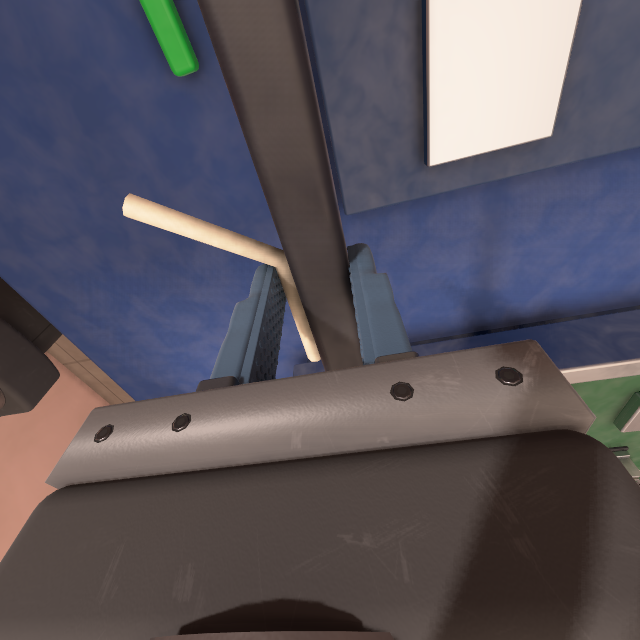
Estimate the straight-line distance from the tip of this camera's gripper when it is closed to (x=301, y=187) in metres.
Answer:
0.052

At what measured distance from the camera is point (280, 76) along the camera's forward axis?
86mm

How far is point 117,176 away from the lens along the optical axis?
38.5 cm

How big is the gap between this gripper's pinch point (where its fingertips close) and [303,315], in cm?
2.4

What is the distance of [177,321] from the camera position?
1.785 feet

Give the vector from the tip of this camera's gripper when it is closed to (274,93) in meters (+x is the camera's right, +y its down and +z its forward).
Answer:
(-0.011, -0.042, -0.064)

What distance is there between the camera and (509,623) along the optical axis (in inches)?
1.39

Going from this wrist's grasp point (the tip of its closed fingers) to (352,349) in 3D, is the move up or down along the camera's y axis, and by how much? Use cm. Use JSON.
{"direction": "down", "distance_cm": 4.0}

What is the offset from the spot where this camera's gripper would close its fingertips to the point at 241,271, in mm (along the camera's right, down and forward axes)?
(-122, -52, 323)

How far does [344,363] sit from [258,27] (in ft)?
0.446

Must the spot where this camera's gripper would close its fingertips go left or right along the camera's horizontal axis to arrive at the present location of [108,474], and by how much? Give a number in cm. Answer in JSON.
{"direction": "left", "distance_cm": 4.3}

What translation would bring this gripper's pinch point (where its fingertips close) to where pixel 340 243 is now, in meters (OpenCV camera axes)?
(0.011, -0.006, -0.031)

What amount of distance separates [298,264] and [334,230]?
2.1 cm

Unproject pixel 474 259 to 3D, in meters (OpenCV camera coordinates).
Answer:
(0.237, -0.093, 0.462)

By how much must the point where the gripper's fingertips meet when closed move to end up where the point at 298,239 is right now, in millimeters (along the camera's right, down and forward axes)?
(-6, -7, -34)

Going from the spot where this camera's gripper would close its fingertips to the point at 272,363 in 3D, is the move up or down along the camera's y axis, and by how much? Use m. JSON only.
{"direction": "down", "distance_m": 0.042}

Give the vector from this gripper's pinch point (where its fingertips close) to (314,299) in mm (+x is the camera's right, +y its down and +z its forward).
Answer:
(0, 16, -15)

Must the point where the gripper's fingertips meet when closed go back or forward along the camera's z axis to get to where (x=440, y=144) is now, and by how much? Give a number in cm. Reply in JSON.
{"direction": "forward", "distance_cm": 16.9}

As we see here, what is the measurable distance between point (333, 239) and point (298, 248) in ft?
0.047

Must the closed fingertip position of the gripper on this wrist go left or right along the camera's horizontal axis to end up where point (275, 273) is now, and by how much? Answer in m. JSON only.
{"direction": "left", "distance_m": 0.019}
